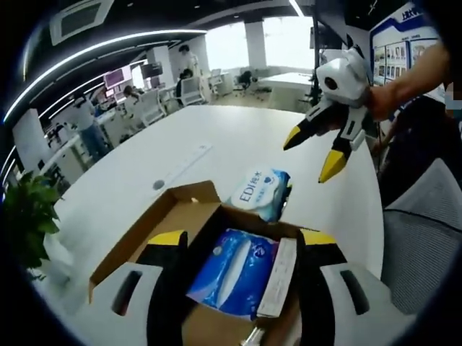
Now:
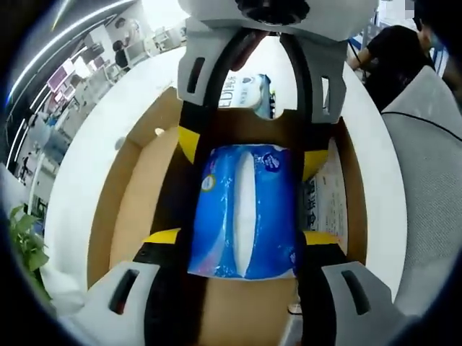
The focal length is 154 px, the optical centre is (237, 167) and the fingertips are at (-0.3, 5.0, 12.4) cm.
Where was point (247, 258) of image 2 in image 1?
[225, 297]
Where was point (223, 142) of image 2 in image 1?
[235, 226]
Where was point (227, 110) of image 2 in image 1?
[243, 212]
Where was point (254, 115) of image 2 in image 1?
[260, 219]
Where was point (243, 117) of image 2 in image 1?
[251, 217]
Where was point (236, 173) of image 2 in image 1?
[236, 250]
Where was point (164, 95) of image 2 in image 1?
[203, 185]
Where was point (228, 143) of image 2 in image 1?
[238, 228]
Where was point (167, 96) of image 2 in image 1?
[205, 186]
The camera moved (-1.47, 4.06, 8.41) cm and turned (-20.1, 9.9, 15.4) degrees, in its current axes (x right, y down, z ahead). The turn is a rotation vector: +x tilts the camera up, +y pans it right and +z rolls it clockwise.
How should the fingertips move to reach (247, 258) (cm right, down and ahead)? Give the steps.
Same point in image 1: (225, 297)
Lens distortion: too large to triangulate
Depth by eye ≈ 10.3 cm
Right of the camera ≈ 0.8 cm
Down from the camera ≈ 7.0 cm
From the fingertips = (right, down, depth) − fingertips = (0.8, 7.0, 10.3) − (-0.3, 5.0, 12.4) = (1.1, 2.0, -2.1) cm
Is that point where the fingertips would close? no
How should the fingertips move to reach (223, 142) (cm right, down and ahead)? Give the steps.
Same point in image 1: (235, 226)
Lens distortion: too large to triangulate
Depth by eye ≈ 16.9 cm
Right of the camera = (x − centre x) × depth / focal length = (223 − 237) × 16.9 / 154 = -1.5 cm
Down from the camera = (y − centre y) × depth / focal length = (142 − 167) × 16.9 / 154 = -2.7 cm
From the fingertips = (right, down, depth) − fingertips = (-1.5, -2.7, 16.9) − (-0.3, 5.0, 12.4) = (-1.2, -7.7, 4.5) cm
Is that point where the fingertips would close? no
